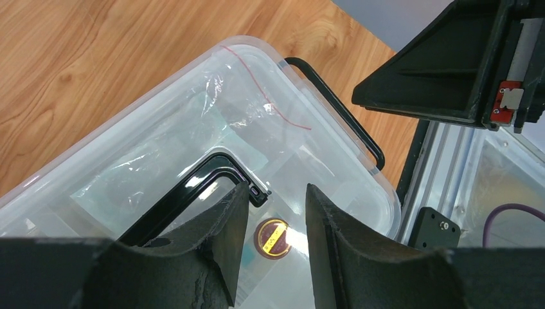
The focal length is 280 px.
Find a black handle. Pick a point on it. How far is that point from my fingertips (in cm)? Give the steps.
Where the fingertips would meet: at (274, 190), depth ≈ 14.9 cm
Black handle: at (299, 61), depth ≈ 33.3 cm
Ahead = object depth − fingertip depth = 33.3 − 14.9 = 18.4 cm
Right of the fingertips ≈ 2.8 cm
Down from the fingertips ≈ -13.3 cm
Distance = √(ahead² + right² + down²) = √(18.4² + 2.8² + (-13.3)²) = 22.9 cm
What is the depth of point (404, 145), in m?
0.372
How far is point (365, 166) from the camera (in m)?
0.202
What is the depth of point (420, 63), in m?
0.163
